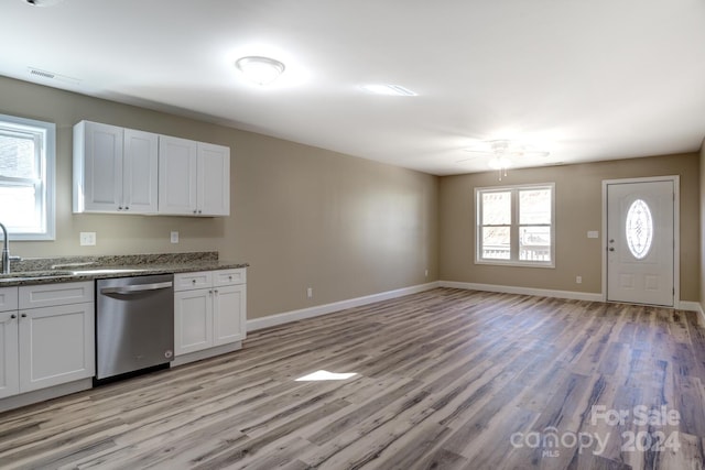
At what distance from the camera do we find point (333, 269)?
6000mm

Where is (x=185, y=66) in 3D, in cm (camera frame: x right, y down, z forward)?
(-129, -131, 300)

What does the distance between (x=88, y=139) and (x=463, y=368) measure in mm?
3855

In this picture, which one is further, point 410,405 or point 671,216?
point 671,216

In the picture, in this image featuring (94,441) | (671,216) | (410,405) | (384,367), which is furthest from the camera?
(671,216)

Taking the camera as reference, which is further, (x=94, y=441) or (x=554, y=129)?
(x=554, y=129)

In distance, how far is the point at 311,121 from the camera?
4453 mm

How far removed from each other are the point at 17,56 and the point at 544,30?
3677 mm

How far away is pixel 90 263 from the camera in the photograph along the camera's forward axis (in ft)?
11.5

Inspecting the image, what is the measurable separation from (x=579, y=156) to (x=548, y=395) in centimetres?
484

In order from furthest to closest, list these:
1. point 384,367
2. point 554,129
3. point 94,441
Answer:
point 554,129 → point 384,367 → point 94,441

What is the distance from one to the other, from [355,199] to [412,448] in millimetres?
4562

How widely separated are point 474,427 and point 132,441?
82.0 inches

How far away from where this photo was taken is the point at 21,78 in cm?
318

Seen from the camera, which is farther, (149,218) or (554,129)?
(554,129)

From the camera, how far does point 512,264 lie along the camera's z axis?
7734 millimetres

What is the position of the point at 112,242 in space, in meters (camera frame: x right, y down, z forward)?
(-2.30, 0.07, 3.71)

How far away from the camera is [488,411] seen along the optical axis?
2680 millimetres

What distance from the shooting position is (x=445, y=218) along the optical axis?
28.4 ft

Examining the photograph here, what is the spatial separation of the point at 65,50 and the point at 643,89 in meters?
4.65

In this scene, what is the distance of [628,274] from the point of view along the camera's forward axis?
6.54 metres

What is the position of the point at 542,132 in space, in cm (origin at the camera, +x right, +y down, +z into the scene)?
(241, -130, 490)

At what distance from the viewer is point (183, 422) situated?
2.53 metres
